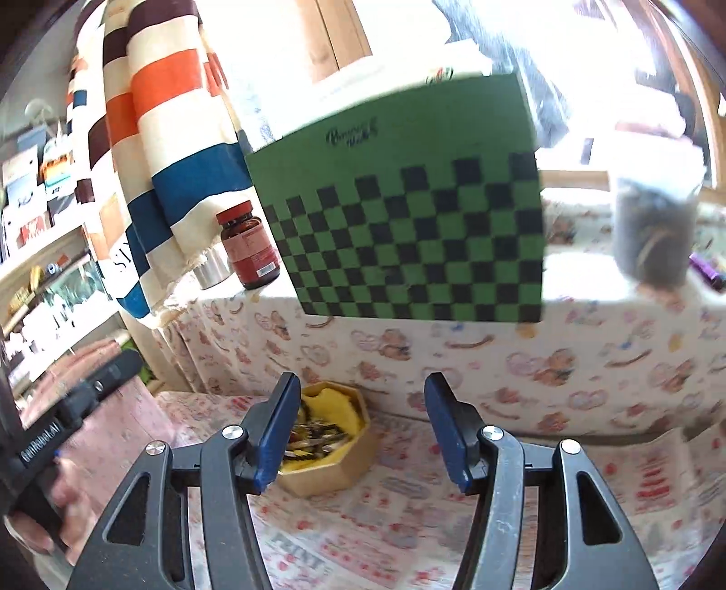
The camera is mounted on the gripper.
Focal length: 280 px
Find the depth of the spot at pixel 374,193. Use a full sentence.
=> The estimated depth of the spot at pixel 374,193 from the camera is 138 mm.
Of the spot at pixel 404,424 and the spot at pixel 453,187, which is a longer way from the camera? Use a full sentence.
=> For the spot at pixel 404,424 versus the spot at pixel 453,187, the deeper object is the spot at pixel 404,424.
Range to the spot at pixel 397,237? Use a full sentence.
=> The depth of the spot at pixel 397,237 is 148 mm.
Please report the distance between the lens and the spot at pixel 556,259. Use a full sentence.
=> Seen from the camera, the spot at pixel 556,259 lies at a depth of 186 mm.
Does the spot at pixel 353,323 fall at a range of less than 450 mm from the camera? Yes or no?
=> Yes.
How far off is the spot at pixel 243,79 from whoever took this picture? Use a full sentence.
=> The depth at the spot at pixel 243,79 is 311 mm.
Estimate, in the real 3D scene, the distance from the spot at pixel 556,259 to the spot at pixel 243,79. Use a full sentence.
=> Measured in 3D, the distance from the spot at pixel 556,259 to the spot at pixel 243,79 is 501 mm.
